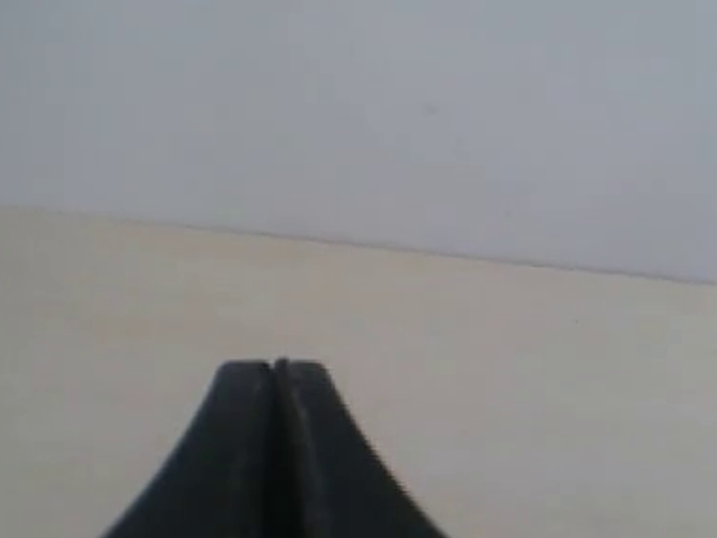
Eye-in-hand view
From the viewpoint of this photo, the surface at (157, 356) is 23.5 inches away.
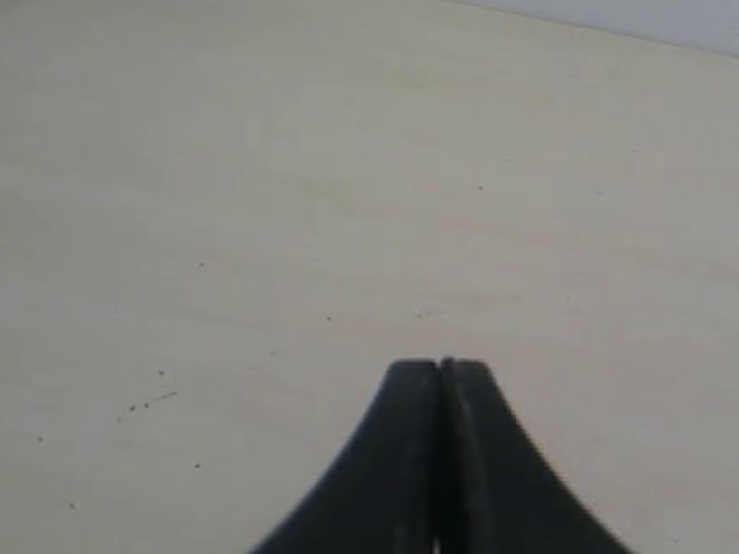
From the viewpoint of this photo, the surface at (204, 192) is 17.1 inches away.
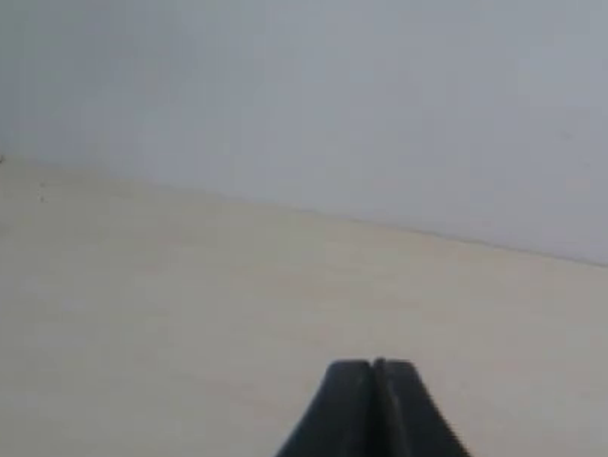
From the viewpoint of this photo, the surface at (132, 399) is 18.0 inches away.
